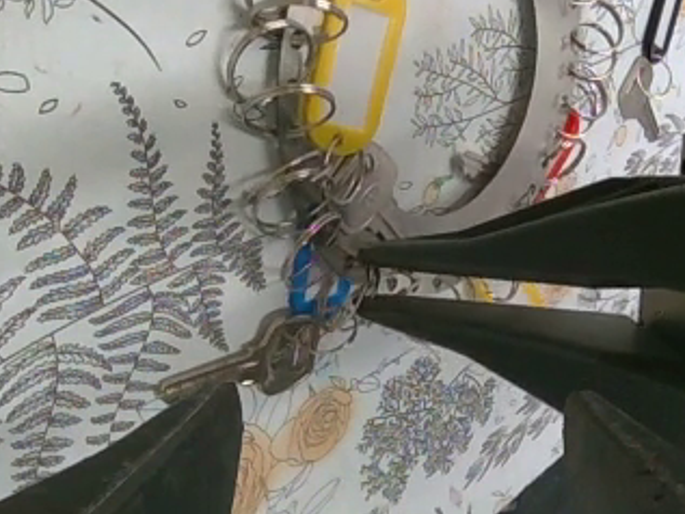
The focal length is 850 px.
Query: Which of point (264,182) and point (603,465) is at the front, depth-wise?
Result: Point (603,465)
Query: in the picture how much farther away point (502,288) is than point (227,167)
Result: Around 10.3 centimetres
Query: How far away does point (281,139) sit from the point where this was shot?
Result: Around 21.9 centimetres
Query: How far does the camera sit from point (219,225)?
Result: Around 21.3 centimetres
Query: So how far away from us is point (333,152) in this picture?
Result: Around 22.9 centimetres
